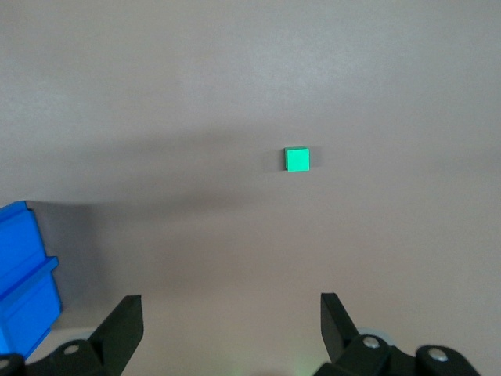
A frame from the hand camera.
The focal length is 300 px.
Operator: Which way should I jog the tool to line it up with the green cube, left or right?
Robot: right
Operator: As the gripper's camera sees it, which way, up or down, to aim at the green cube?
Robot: In the picture, up.
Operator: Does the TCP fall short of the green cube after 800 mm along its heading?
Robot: no
